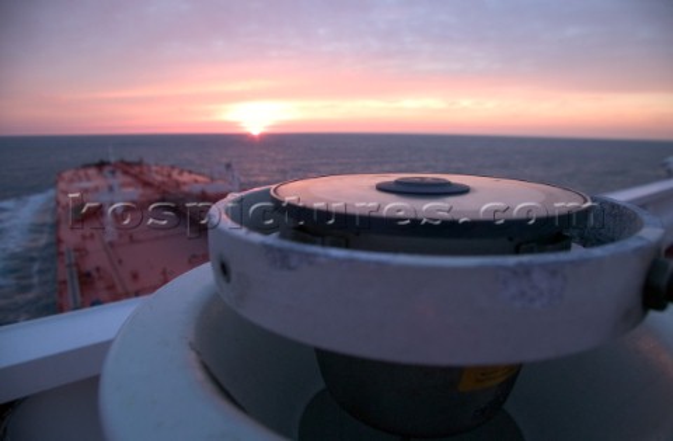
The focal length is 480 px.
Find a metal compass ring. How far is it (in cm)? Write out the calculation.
Position in the image: (436, 292)
Endpoints: (218, 284), (638, 297)
Size in pixels = √((638 − 218)² + (297 − 284)²) = 420 px
Physical size ≈ 23.2 cm
Distance = focal length × physical size ÷ size in pixels = 480 × 23.2 ÷ 420 = 26.5 cm
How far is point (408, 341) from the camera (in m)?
0.263
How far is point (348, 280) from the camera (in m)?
0.262
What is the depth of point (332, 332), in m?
0.275
